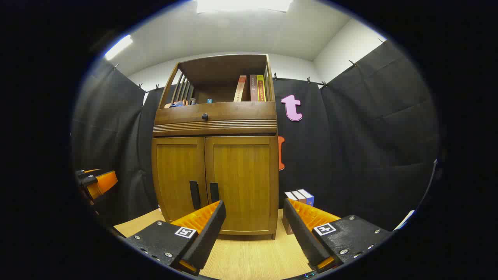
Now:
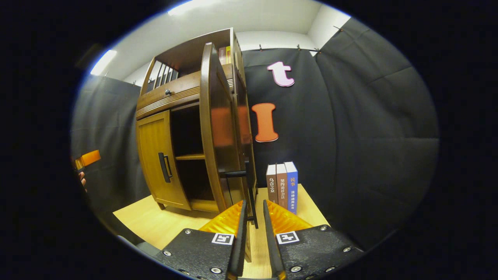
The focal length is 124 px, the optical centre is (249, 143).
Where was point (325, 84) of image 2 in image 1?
[327, 120]
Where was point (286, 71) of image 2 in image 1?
[296, 106]
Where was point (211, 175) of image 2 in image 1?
moved
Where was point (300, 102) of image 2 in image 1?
[306, 136]
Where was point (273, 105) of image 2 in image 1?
[283, 138]
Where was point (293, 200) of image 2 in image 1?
hidden
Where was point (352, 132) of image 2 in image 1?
[346, 163]
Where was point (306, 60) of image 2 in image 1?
[314, 94]
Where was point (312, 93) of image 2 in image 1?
[316, 128]
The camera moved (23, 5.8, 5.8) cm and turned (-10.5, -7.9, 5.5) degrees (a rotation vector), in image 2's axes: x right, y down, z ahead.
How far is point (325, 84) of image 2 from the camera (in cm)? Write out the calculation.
In image 1: (327, 120)
Lens distortion: too large to triangulate
Depth by eye: about 83.3 cm
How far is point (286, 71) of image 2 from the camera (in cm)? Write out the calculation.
In image 1: (296, 106)
Lens distortion: too large to triangulate
Depth by eye: about 87.4 cm
